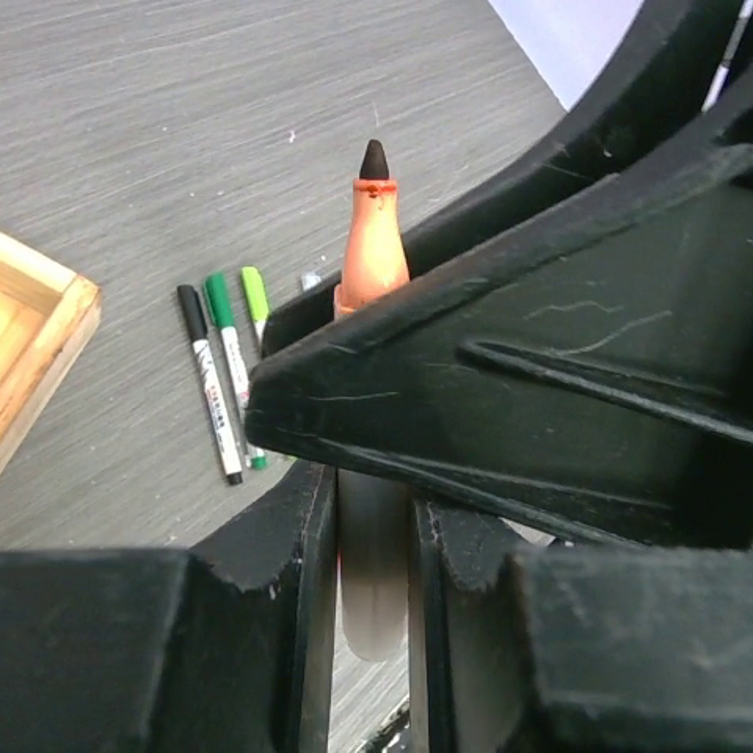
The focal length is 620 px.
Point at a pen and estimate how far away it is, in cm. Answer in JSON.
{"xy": [187, 294], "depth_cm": 42.0}
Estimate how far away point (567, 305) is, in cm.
9.2
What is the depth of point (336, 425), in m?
0.097
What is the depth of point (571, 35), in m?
0.676
